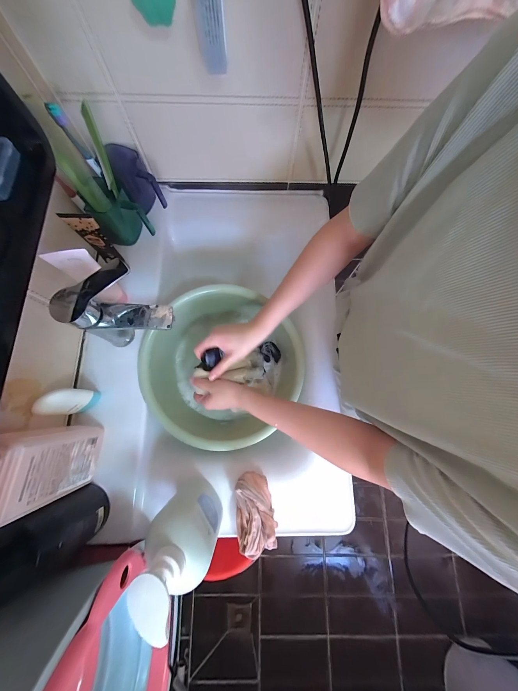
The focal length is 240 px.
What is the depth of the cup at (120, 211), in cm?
46.7
